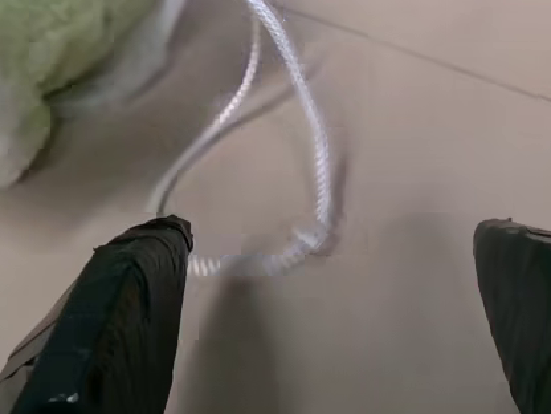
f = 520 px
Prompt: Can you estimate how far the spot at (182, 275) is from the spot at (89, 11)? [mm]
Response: Somewhere around 80 millimetres.

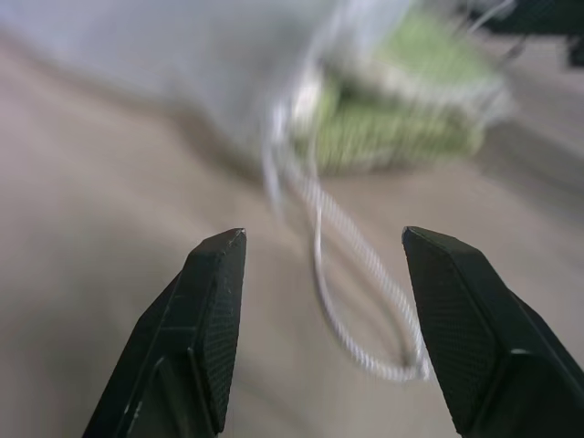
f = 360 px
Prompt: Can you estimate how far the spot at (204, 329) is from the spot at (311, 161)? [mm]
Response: Somewhere around 115 millimetres.

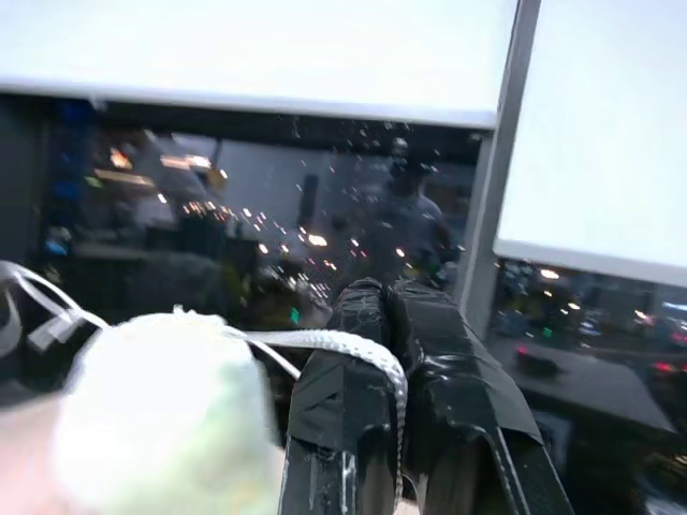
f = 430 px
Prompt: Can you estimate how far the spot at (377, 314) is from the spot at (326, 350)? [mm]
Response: Somewhere around 12 millimetres.

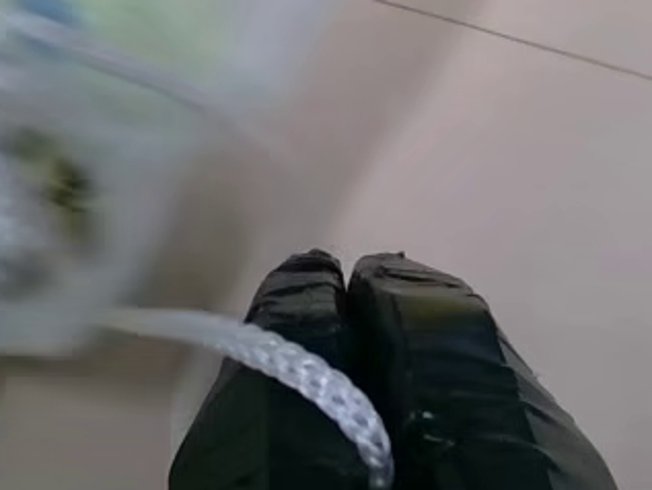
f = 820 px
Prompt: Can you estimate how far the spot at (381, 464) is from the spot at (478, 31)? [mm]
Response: Somewhere around 175 millimetres.

